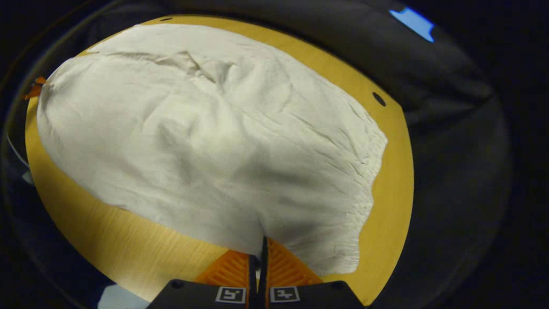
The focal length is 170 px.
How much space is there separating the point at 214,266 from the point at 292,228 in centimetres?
8.0

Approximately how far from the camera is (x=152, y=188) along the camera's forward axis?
0.380 feet

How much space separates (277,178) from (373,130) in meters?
0.258

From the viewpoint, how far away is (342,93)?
30.7 centimetres

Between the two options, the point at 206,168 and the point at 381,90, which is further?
the point at 381,90

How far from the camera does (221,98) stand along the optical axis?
0.191 metres

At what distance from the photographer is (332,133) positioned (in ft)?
0.775

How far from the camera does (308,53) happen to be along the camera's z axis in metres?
0.366

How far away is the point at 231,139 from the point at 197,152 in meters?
0.035

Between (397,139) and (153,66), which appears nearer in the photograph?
(153,66)

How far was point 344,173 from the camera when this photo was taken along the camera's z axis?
19.8 cm

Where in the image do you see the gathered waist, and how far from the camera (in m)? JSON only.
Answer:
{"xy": [369, 187], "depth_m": 0.212}

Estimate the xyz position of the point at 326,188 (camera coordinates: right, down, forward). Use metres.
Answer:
(0.057, 0.041, 0.173)

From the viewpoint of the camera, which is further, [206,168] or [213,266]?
[206,168]

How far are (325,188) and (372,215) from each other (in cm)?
12.2

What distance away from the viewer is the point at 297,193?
6.16 inches

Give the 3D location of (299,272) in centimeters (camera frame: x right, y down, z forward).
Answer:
(1.8, 8.0, 7.8)

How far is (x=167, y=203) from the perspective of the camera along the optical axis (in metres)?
0.115
